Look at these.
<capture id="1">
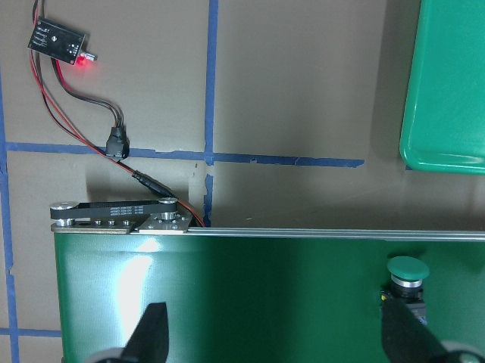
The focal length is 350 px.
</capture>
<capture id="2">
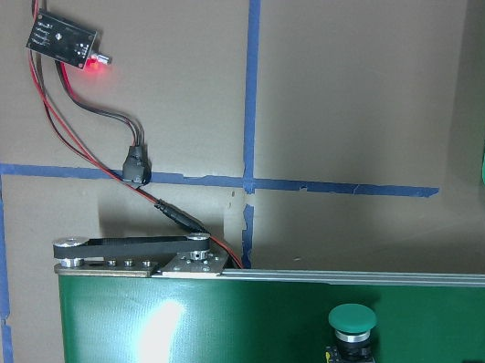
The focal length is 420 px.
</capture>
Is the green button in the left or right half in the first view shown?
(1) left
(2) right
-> 2
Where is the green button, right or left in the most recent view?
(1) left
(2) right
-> 2
